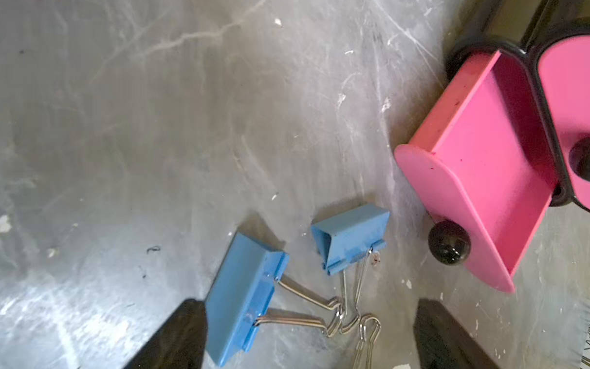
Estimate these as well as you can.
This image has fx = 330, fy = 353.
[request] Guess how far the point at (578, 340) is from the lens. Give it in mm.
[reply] 588 mm
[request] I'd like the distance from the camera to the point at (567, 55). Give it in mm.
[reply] 191 mm
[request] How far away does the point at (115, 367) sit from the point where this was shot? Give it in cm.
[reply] 16 cm
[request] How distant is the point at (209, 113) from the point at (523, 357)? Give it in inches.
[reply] 20 in
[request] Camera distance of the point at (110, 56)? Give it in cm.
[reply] 13 cm
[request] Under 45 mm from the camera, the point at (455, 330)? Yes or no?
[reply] no
